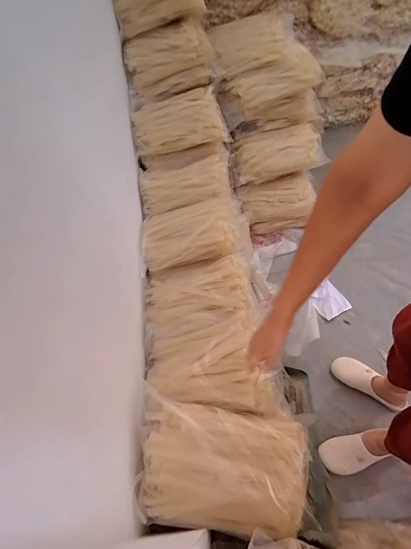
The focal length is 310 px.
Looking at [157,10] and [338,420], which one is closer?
[338,420]

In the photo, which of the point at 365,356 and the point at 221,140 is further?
the point at 221,140

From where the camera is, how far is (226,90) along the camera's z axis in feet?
4.22

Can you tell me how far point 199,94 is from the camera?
122.4 centimetres

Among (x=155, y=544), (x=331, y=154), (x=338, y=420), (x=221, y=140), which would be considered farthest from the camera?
(x=331, y=154)

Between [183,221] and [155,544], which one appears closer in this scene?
[155,544]

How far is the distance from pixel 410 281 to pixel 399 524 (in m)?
0.88

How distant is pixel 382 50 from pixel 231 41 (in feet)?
2.78

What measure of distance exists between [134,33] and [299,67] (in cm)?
66.0

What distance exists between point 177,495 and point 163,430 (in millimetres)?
130

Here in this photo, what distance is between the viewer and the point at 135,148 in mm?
1253

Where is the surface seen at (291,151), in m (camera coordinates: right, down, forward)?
(0.357, -0.511, 1.313)

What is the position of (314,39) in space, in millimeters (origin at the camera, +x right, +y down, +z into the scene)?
(515, -1106, 1480)

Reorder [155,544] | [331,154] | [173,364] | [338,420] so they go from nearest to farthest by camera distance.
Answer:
[155,544]
[173,364]
[338,420]
[331,154]

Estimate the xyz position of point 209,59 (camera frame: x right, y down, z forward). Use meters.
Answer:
(0.016, -0.874, 1.282)

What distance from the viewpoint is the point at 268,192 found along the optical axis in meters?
1.37

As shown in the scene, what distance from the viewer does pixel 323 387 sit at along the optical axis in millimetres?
1083

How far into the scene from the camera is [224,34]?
1275 mm

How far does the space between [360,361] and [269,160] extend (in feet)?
2.73

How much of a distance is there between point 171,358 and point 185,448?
0.831 ft

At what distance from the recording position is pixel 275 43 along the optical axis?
120.4cm

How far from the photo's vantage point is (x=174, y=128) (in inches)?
48.44

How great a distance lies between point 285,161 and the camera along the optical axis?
51.92 inches
